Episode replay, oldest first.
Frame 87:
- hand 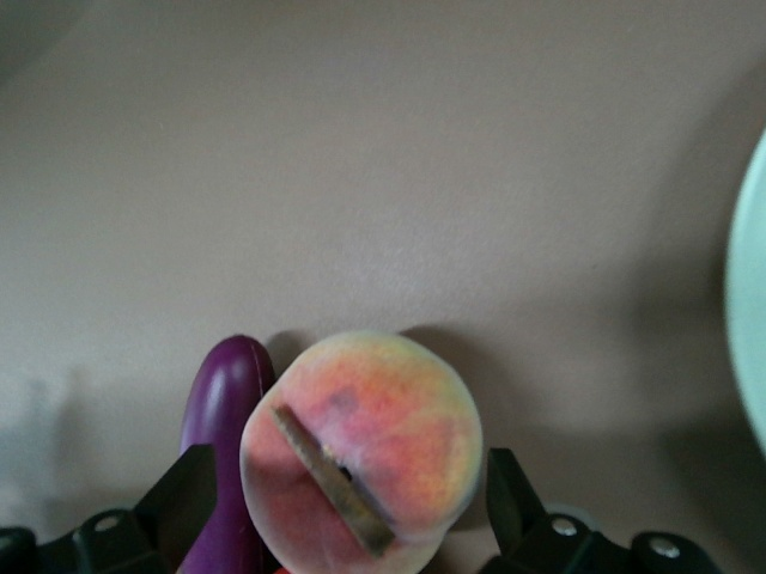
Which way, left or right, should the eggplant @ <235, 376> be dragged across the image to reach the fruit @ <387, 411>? right
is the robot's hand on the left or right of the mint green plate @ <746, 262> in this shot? left
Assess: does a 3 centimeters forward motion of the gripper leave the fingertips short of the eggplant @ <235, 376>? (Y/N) N
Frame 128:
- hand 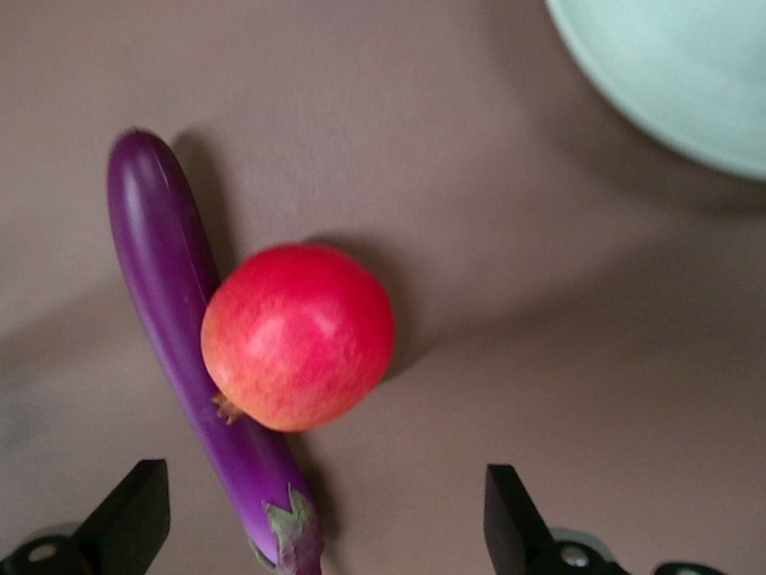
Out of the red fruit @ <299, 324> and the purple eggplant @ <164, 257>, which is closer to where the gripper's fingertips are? the red fruit
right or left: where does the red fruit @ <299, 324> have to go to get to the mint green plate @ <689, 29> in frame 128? right
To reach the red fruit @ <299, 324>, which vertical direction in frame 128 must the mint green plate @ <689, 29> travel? down
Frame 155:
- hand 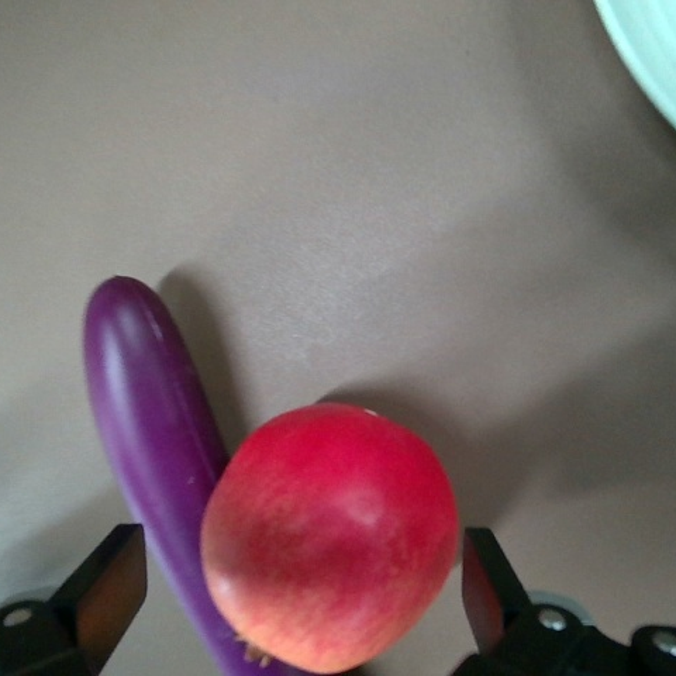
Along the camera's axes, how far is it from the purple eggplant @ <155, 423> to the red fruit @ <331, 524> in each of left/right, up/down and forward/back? right by 5.9 centimeters, down by 2.1 centimeters and back by 3.6 centimeters
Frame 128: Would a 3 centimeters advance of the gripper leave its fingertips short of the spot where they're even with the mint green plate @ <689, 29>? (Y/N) Y
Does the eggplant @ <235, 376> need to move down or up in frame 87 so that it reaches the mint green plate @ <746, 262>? up
